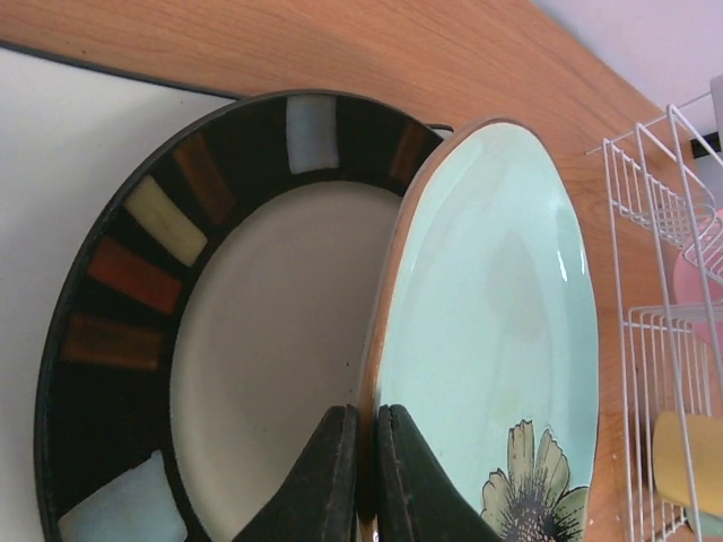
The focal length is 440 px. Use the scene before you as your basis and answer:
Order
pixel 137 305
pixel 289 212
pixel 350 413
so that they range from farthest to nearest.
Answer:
1. pixel 289 212
2. pixel 137 305
3. pixel 350 413

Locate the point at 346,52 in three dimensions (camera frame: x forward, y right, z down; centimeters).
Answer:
(23.7, -0.6, -11.9)

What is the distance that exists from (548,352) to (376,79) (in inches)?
6.76

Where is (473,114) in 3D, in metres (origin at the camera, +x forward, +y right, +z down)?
(0.312, 0.082, -0.112)

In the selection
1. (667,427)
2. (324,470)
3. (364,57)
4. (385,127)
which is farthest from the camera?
(667,427)

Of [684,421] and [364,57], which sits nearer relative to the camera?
[364,57]

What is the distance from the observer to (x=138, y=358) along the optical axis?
0.12 m

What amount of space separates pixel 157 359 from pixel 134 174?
0.05m

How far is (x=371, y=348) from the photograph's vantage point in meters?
0.10

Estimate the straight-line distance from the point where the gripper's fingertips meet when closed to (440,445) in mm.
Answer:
57

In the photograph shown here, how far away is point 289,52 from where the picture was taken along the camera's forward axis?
0.21 meters

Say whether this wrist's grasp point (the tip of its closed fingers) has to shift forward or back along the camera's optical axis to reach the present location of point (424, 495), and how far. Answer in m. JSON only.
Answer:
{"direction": "back", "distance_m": 0.037}

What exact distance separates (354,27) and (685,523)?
0.55m

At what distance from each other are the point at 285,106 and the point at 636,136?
0.51 m

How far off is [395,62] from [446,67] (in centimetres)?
5.3

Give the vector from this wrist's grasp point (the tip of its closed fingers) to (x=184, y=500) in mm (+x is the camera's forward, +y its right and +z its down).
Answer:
(28, -50, 29)

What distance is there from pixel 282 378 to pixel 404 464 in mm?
97

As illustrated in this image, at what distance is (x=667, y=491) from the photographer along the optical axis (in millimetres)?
376

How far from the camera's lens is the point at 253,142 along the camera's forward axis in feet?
0.49

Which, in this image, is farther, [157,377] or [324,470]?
[157,377]

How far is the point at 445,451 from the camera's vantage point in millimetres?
144

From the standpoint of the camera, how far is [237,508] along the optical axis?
0.14 meters

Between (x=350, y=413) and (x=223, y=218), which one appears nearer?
(x=350, y=413)

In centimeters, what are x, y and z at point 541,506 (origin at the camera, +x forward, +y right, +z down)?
(18.1, 7.6, 9.7)

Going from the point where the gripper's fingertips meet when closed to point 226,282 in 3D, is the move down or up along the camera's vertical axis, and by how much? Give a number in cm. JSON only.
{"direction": "up", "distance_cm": 3.1}

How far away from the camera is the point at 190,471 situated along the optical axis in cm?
12.7

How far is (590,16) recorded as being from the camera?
454 millimetres
